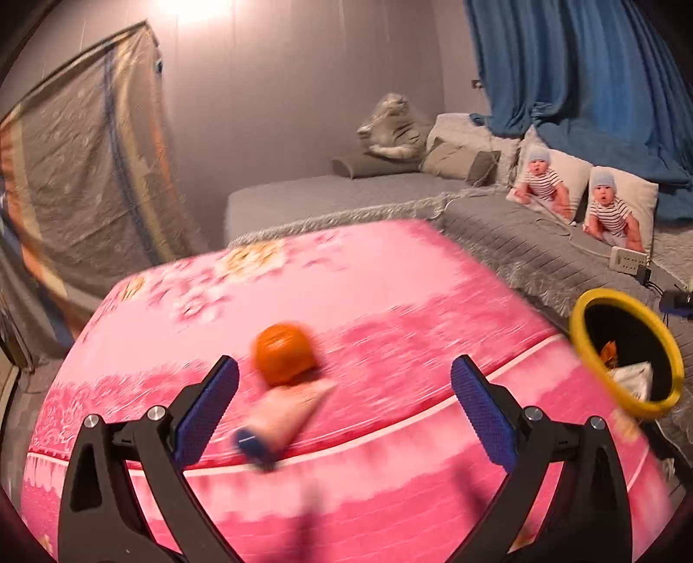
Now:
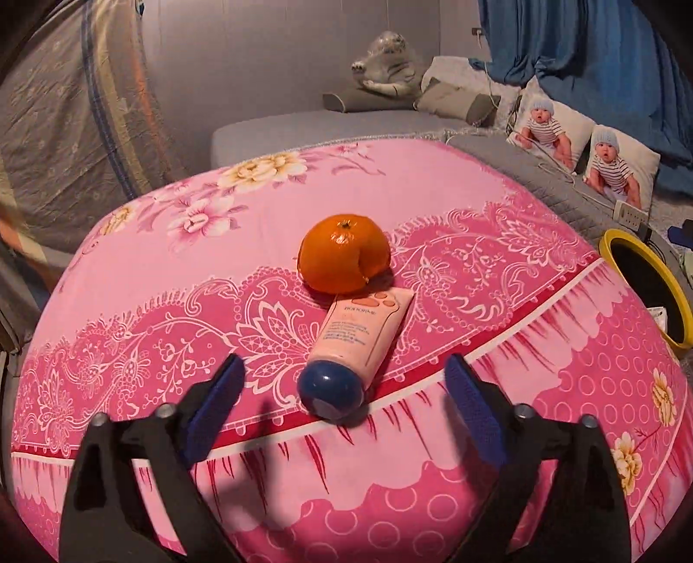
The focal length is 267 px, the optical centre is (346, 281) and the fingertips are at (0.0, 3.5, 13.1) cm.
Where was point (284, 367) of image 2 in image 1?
[231, 429]
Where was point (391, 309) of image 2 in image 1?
[307, 398]
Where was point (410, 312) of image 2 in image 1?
[326, 400]
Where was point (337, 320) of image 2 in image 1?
[266, 403]
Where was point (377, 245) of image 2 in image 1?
[301, 352]
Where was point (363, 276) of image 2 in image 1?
[290, 373]
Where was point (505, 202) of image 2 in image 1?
[450, 292]
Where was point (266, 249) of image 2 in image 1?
[238, 338]
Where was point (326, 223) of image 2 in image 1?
[268, 332]
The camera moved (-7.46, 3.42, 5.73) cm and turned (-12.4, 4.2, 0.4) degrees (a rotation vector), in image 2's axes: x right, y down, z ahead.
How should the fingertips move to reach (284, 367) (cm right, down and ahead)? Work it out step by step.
In image 1: (231, 429)
Lens distortion: too large to triangulate
Depth by eye: about 14.6 cm
Right of the camera: about -3.6 cm
Down from the camera: about 5.0 cm
From the fingertips = (right, down, depth) - fingertips = (-3.6, 5.0, 14.6) - (0.0, 3.5, 13.1) = (-3.6, 1.5, 1.5) cm
Would the fingertips close on that exact spot? no
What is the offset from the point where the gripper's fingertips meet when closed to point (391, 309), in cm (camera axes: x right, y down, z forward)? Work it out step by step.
In image 1: (307, 398)
Lens distortion: small
Corrected for the turn = (307, 398) rotated by (12.4, -4.2, -0.4) degrees = (291, 335)
Shift in x = 291 - 391 = -100 px
Pixels from centre = 291 - 346 = -55 px
Depth = (focal length * move right - pixels from centre * move ahead) / shift = (267 * (-7.46) - (-55) * 5.73) / (-100) = (-1991.82 - (-315.15)) / (-100) = -1676.67 / (-100) = 16.8 cm
Right of the camera = (x - centre x) * depth / focal length = (391 - 346) * 16.8 / 267 = 2.8 cm
Down from the camera = (y - centre y) * depth / focal length = (309 - 281) * 16.8 / 267 = 1.8 cm
From the fingertips = (right, down, depth) - fingertips = (2.8, 1.8, 16.8) - (0.0, 3.5, 13.1) = (2.8, -1.7, 3.7) cm
Would the fingertips close on that exact spot? no
